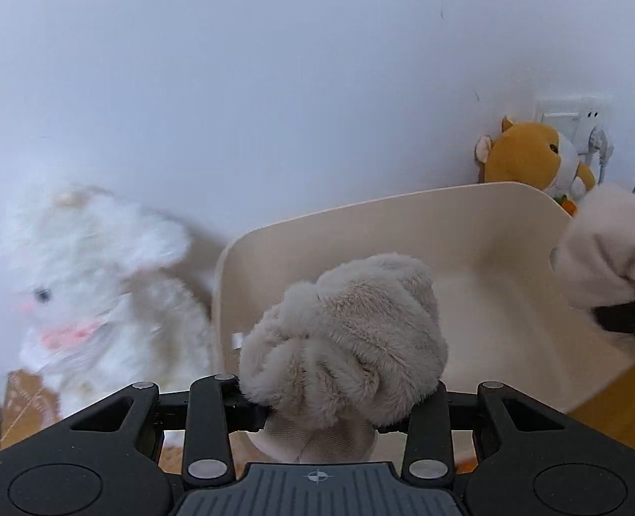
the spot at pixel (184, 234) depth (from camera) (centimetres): 24
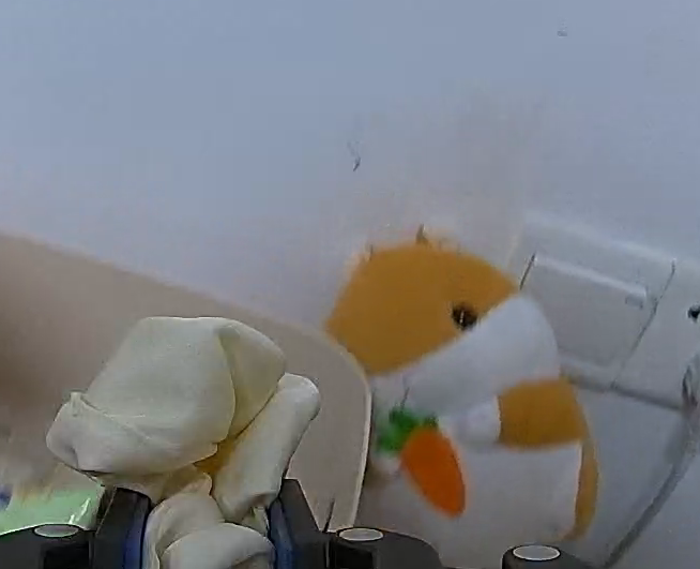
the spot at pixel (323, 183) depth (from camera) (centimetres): 37
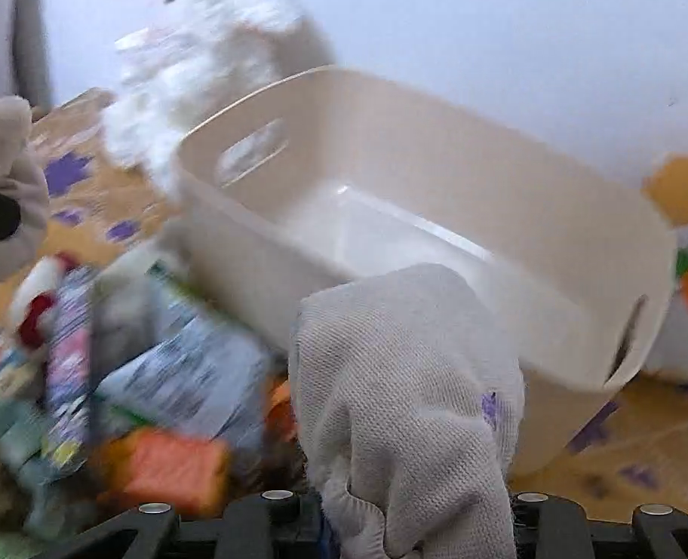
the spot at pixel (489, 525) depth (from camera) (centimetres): 8
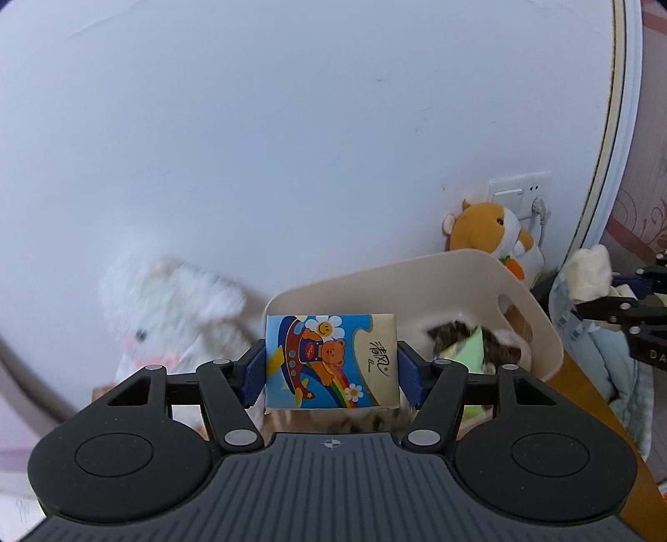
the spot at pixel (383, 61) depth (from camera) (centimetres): 26
